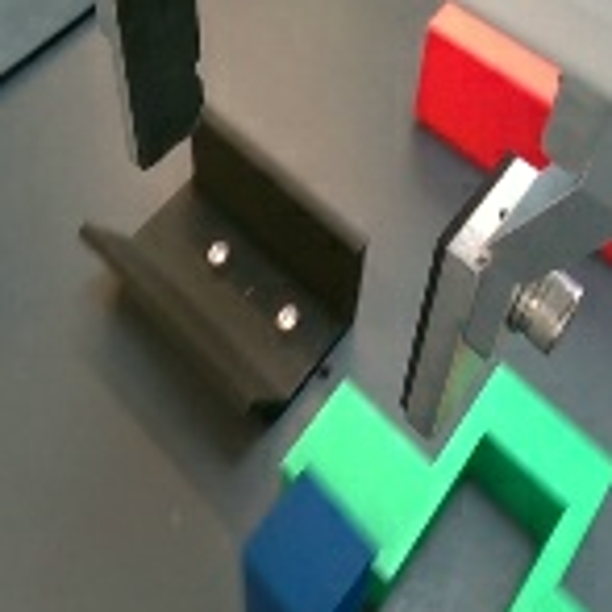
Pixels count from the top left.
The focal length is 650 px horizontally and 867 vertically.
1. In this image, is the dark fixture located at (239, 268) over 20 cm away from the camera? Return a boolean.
True
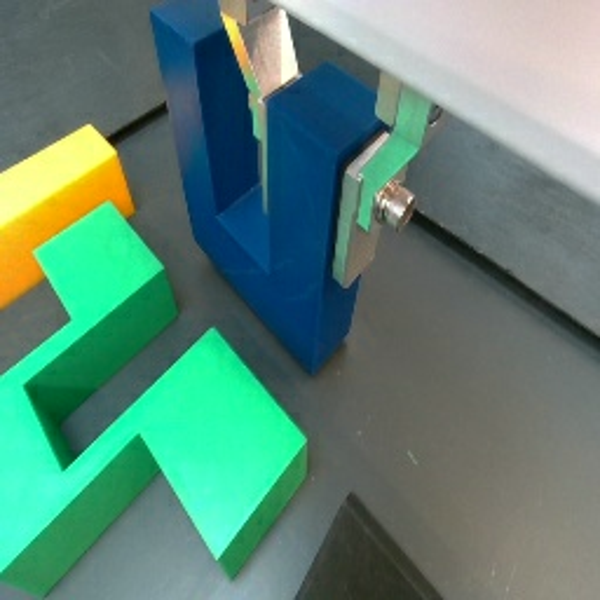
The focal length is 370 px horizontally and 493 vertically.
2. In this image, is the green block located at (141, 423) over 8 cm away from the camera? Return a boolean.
True
